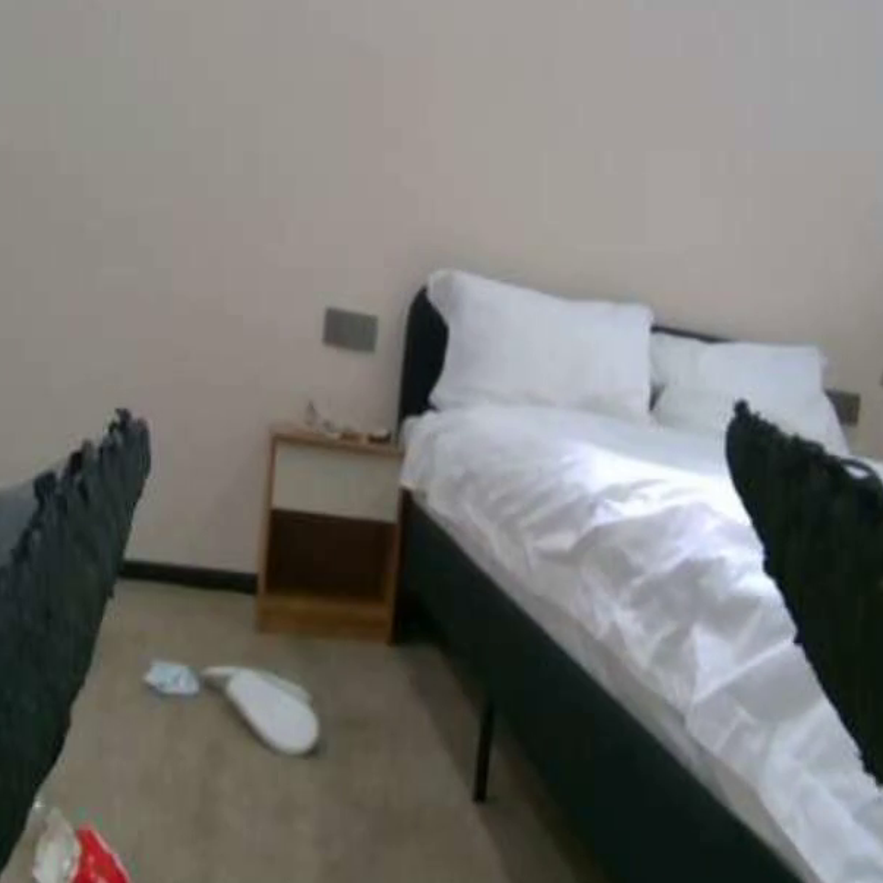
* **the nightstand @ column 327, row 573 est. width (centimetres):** 40.3
